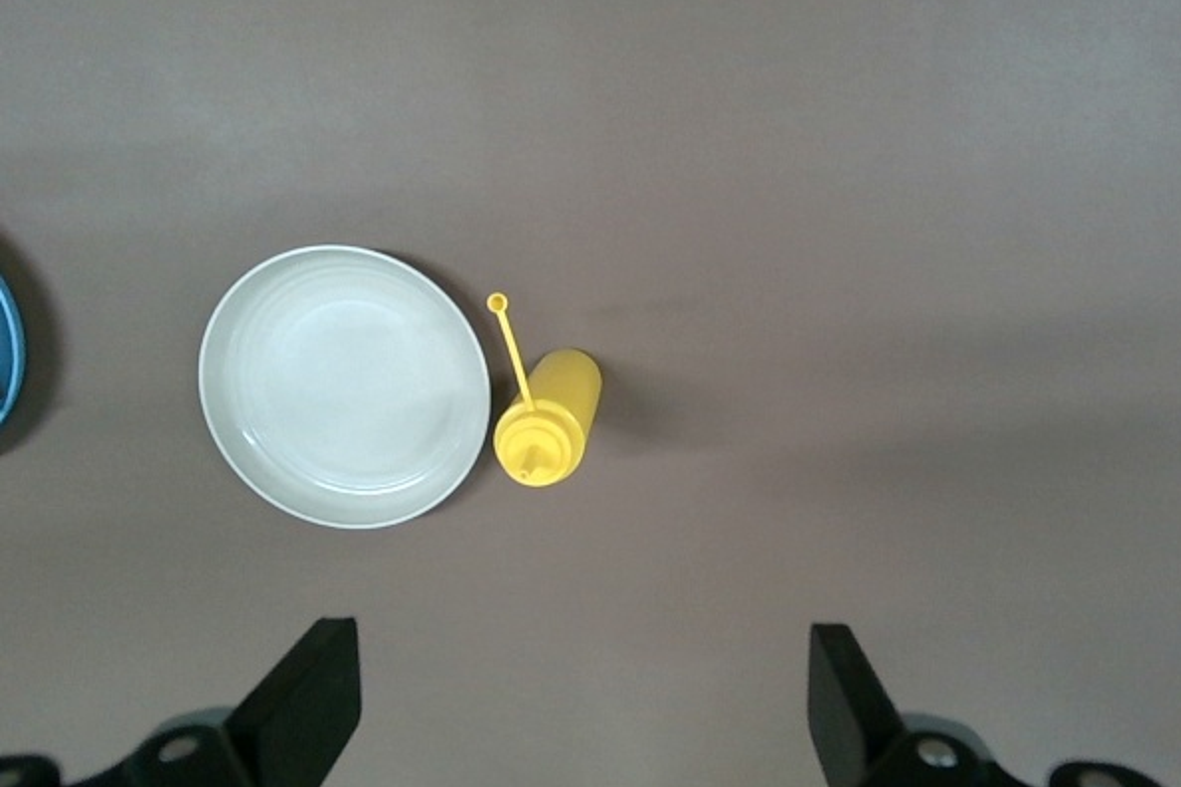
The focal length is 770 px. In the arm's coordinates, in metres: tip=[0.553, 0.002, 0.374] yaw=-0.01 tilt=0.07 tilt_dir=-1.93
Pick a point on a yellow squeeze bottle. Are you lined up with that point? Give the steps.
Yellow squeeze bottle: at (541, 432)
Spot straight below the gripper: (633, 347)
Error right in the picture ~ -0.043 m
Error up in the picture ~ -0.018 m
Picture right, in the arm's axes = (cos(yaw), sin(yaw)) = (cos(-0.01), sin(-0.01)) = (1.000, -0.010)
Picture up, in the arm's axes = (-sin(yaw), cos(yaw)) = (0.010, 1.000)
Move = error right * picture right + error up * picture up = -0.043 * (1.000, -0.010) + (-0.018) * (0.010, 1.000) = (-0.043, -0.018) m
Goal = tip + move = (0.553, 0.002) + (-0.043, -0.018) = (0.510, -0.016) m
Distance to move = sqrt((-0.043)**2 + (-0.018)**2) = 0.047 m
Lined up (within 0.02 m)? 0.047 >= 0.02, so no
